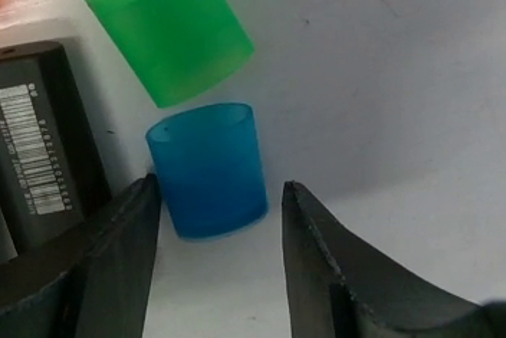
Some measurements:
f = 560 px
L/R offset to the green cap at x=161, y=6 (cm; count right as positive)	-1
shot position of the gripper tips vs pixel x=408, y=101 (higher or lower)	lower
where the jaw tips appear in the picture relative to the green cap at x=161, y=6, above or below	below
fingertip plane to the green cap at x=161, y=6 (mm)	16
